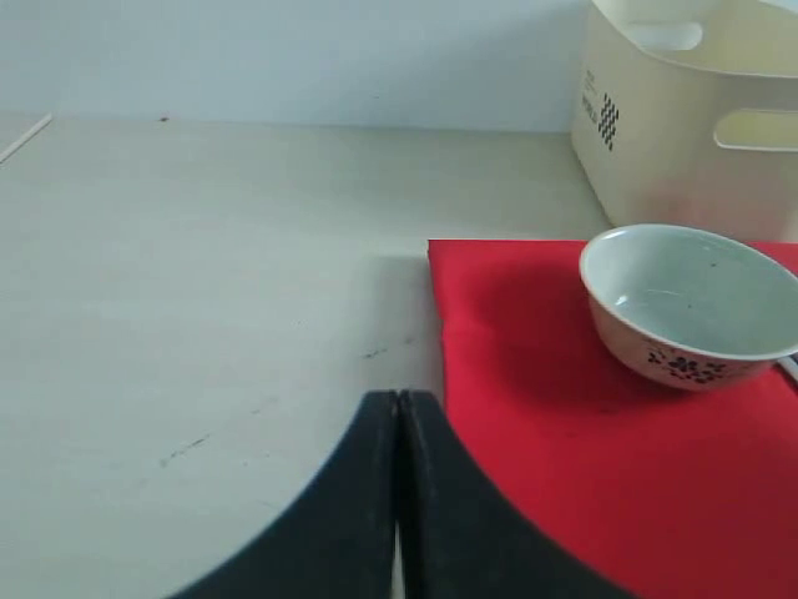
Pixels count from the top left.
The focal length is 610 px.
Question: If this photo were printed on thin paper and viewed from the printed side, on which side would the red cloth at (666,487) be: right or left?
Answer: Right

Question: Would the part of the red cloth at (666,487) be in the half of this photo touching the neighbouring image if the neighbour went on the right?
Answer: Yes

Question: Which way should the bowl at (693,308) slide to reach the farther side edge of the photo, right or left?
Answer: Left

